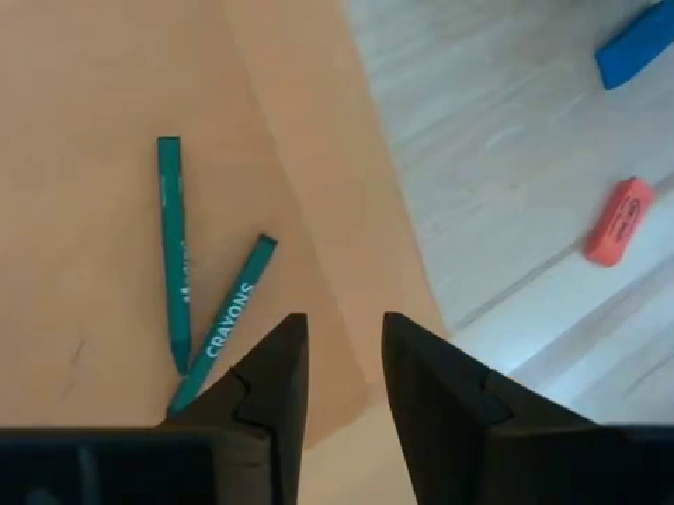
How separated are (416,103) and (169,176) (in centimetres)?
10.6

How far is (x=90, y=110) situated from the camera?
14.5 centimetres

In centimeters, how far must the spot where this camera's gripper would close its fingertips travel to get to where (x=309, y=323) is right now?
8.7

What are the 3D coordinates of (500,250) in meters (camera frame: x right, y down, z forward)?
(0.080, -0.001, 0.231)

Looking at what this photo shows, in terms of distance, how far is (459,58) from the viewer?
19.9cm

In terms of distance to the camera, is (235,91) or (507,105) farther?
(507,105)

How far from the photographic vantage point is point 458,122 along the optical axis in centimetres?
20.5

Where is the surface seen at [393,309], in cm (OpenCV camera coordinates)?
(2.6, 2.6, 21.1)

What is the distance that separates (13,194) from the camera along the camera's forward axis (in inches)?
5.52

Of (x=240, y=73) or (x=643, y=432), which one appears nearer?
(x=643, y=432)

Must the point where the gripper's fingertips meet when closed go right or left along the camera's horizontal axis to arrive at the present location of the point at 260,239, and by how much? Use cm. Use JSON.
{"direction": "left", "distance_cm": 3.2}

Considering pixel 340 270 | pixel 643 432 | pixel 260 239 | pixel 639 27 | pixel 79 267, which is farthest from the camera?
pixel 639 27

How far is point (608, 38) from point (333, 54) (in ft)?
0.486

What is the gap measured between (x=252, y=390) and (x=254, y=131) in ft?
0.404

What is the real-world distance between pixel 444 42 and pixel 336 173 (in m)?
0.073

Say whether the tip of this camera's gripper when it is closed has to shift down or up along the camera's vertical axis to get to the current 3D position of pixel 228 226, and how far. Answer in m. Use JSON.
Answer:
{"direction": "up", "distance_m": 0.030}

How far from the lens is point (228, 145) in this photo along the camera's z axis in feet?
0.544

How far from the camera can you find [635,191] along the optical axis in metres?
0.252

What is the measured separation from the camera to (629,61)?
0.234 metres

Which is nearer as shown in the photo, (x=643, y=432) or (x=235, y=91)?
(x=643, y=432)

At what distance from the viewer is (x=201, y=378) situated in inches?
6.86

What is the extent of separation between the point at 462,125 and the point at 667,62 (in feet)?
0.438

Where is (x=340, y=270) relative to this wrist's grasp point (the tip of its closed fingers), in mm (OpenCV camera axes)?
(-1, -13, 86)

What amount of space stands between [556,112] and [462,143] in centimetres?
5.7

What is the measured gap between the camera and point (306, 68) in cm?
17.2

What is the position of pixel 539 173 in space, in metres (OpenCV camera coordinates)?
(0.099, -0.039, 0.231)

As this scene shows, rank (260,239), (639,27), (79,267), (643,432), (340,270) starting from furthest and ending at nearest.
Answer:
1. (639,27)
2. (340,270)
3. (260,239)
4. (79,267)
5. (643,432)
